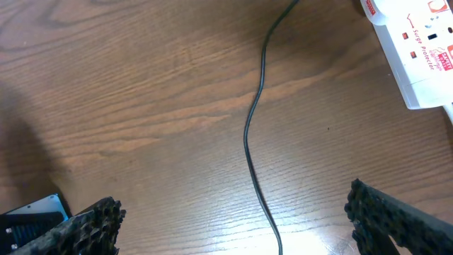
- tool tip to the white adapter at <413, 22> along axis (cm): 19.5
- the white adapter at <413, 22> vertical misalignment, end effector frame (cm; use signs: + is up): 7.1
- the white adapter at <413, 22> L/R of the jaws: right
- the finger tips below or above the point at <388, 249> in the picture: above
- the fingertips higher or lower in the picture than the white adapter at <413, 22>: lower
